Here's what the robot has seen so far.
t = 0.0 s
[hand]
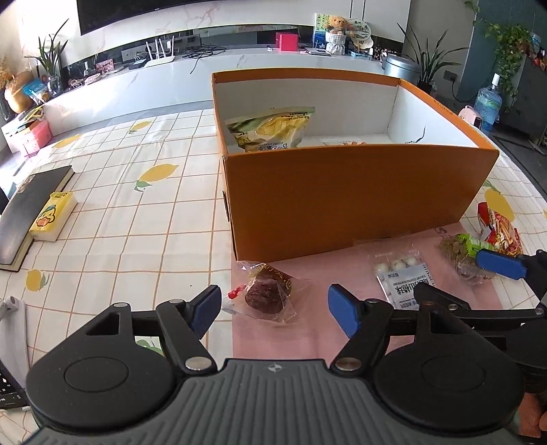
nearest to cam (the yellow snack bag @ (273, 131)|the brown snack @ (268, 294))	brown snack
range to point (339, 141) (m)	0.368
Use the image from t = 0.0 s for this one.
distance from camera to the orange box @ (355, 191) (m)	0.181
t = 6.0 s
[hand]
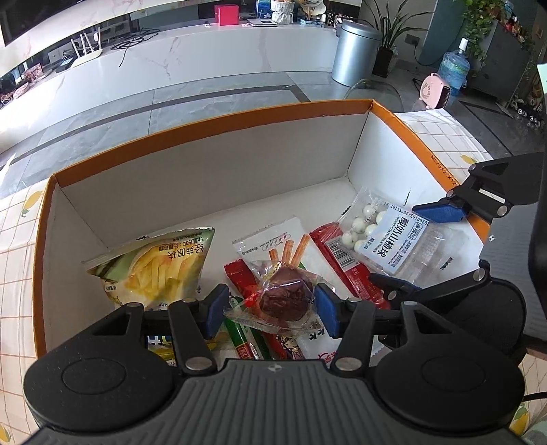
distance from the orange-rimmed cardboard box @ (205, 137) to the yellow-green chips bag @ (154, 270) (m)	0.100
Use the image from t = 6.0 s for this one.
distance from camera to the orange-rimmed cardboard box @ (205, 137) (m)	0.173
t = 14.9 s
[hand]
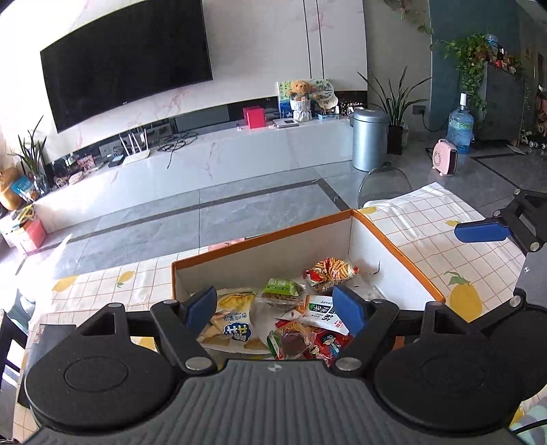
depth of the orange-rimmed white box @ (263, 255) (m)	0.371
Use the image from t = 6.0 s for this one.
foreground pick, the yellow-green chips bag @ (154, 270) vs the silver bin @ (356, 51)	yellow-green chips bag
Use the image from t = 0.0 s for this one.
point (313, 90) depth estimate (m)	0.310
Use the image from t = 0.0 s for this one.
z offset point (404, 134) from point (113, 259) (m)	0.126
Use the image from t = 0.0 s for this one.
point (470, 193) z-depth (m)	0.228
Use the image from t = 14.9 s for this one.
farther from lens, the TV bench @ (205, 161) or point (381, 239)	TV bench @ (205, 161)
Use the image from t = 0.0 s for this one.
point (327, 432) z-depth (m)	0.041
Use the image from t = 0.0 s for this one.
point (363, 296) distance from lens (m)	0.204
